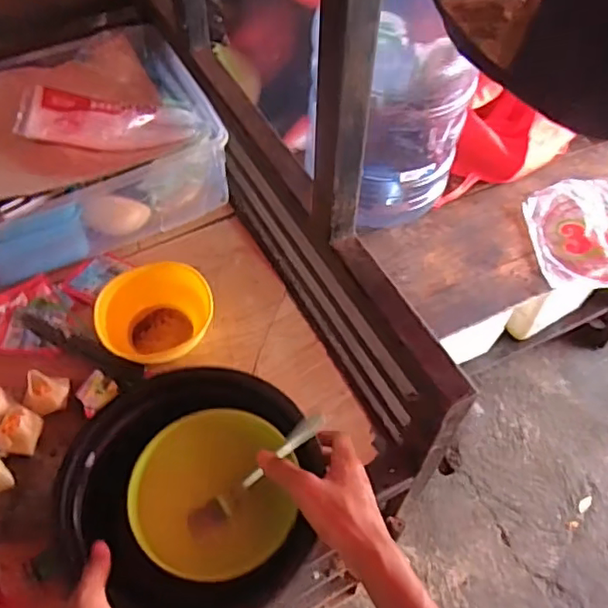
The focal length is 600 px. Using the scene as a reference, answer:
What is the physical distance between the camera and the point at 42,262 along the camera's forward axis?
0.769m

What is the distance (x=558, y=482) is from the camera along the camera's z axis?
1.538 metres

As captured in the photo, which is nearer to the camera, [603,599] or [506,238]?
[506,238]

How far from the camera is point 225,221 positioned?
828mm

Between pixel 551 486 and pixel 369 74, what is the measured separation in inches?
54.73

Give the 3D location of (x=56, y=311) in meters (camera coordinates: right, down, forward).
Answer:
(-0.307, 0.010, 0.747)

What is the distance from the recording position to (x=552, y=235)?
1122mm

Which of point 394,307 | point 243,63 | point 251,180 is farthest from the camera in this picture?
point 243,63

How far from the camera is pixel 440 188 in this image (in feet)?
3.681

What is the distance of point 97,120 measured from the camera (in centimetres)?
78.0

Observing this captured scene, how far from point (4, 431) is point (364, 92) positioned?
481 mm

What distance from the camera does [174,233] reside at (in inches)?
32.45

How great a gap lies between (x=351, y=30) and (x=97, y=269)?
1.648 feet

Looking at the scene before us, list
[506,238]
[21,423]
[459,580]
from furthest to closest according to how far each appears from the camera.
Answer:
[459,580] → [506,238] → [21,423]

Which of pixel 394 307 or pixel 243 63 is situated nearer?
pixel 394 307

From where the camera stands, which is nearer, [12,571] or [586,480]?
[12,571]

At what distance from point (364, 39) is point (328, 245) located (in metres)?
0.213

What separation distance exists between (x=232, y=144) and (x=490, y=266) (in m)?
0.552

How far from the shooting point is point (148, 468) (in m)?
0.557

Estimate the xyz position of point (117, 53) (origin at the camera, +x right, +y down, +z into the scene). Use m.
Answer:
(-0.264, -0.354, 0.855)

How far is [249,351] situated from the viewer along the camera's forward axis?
712mm

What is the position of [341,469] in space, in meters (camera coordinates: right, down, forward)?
(0.032, 0.138, 0.496)

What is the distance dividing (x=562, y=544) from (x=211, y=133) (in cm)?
129.8
